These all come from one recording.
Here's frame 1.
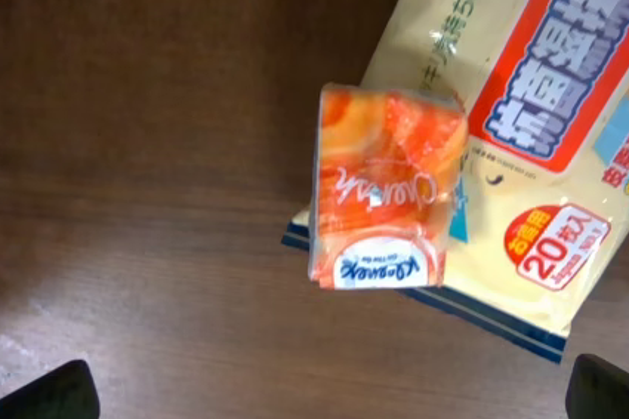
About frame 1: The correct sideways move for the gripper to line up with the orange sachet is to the right.
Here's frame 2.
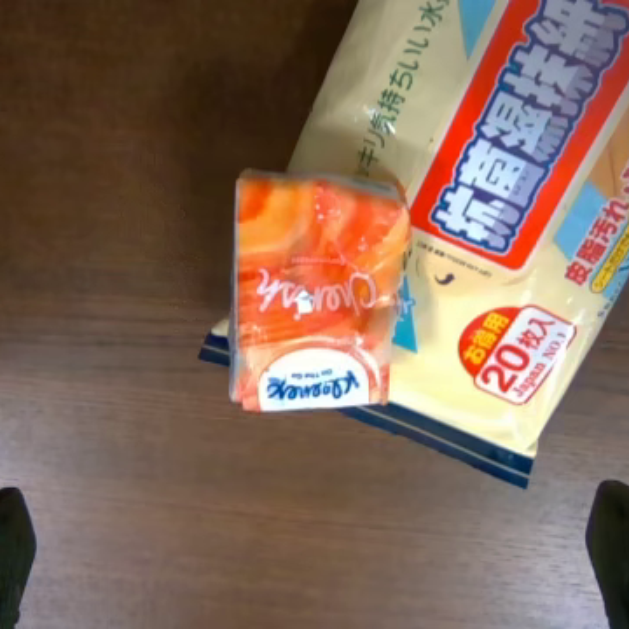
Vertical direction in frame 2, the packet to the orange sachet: down.
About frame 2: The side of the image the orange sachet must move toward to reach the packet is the right.
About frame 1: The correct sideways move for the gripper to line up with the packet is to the right.
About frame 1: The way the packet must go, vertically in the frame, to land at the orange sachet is down.
